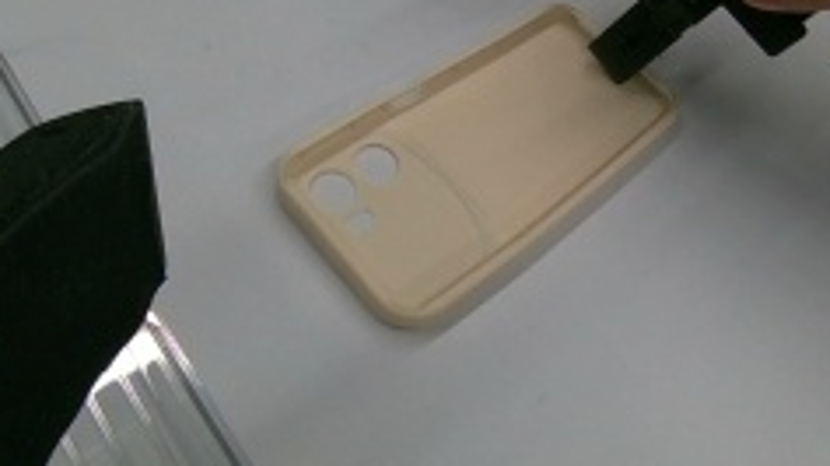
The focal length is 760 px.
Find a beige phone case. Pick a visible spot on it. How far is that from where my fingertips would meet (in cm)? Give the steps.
Where the fingertips would meet: at (539, 143), depth ≈ 11.2 cm
Beige phone case: at (450, 180), depth ≈ 29.8 cm
Ahead = object depth − fingertip depth = 29.8 − 11.2 = 18.6 cm
Right of the fingertips ≈ -1.8 cm
Down from the fingertips ≈ 1.8 cm
Distance = √(ahead² + right² + down²) = √(18.6² + (-1.8)² + 1.8²) = 18.8 cm
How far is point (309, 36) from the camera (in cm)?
32.4
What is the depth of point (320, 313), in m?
0.254
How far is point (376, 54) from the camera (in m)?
0.327
